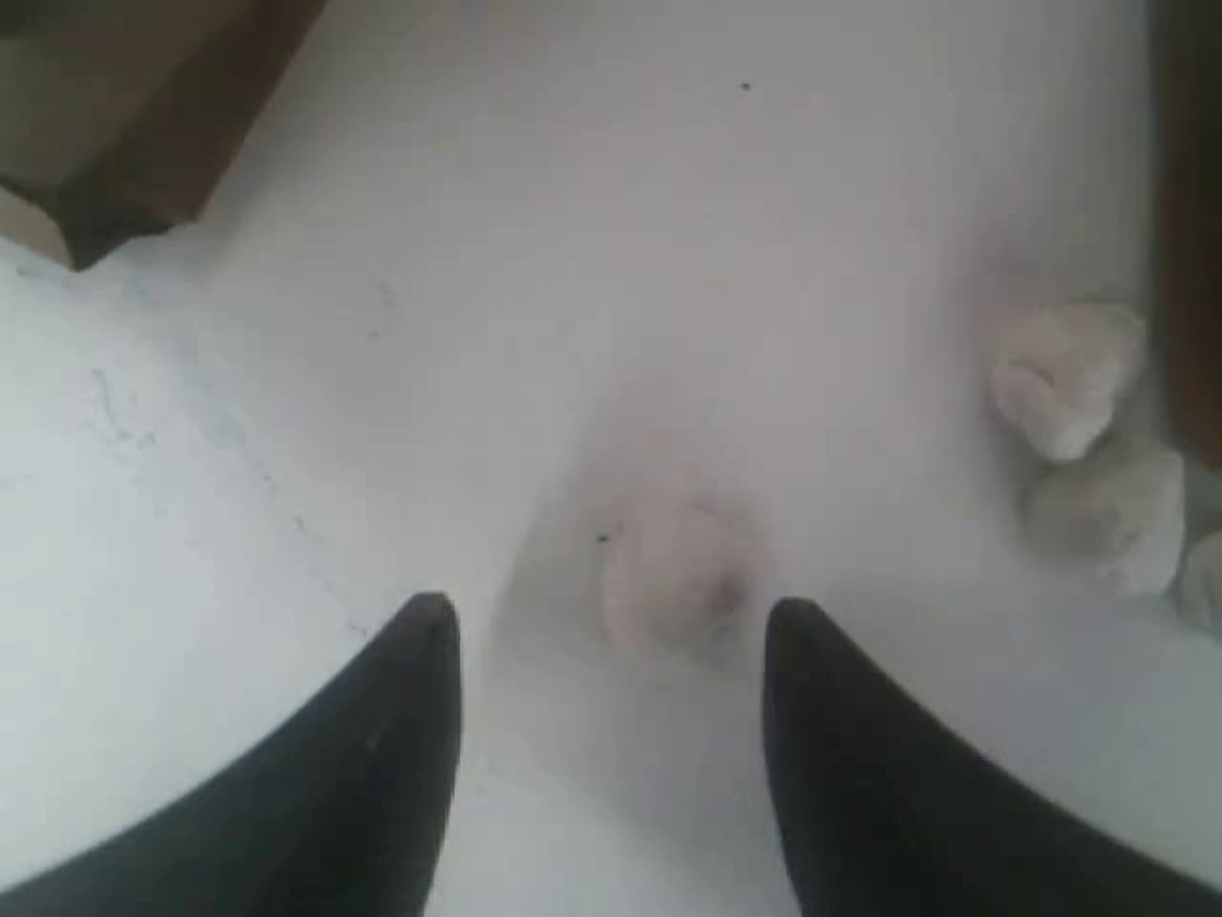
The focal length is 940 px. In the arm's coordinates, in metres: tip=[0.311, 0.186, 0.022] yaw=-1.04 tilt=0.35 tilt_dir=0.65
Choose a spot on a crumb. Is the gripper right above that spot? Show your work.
Crumb: at (673, 568)
Where the gripper would land: (606, 641)
Gap right in the picture ~ 0.010 m
Gap up in the picture ~ 0.011 m
Picture right, in the arm's axes = (cos(yaw), sin(yaw)) = (cos(-1.04), sin(-1.04)) = (0.506, -0.862)
Picture up, in the arm's axes = (-sin(yaw), cos(yaw)) = (0.862, 0.506)
Move = gap right * picture right + gap up * picture up = 0.010 * (0.506, -0.862) + 0.011 * (0.862, 0.506) = (0.015, -0.003) m
Target = tip + move = (0.311, 0.186) + (0.015, -0.003) = (0.326, 0.183) m
Length of the move = sqrt(0.015**2 + (-0.003)**2) = 0.015 m
Lined up (within 0.02 m)? 0.015 < 0.02, so yes
